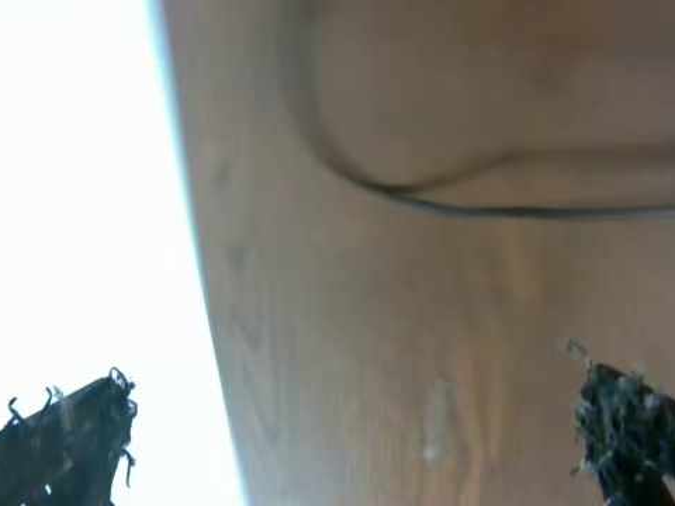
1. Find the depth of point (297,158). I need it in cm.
30.9 cm.
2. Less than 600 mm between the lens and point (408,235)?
yes
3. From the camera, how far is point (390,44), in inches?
8.9 in from the camera.
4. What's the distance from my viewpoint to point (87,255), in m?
Roughly 0.408 m.
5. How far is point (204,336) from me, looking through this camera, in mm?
Depth: 541 mm.
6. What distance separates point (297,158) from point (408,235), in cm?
9.9 cm
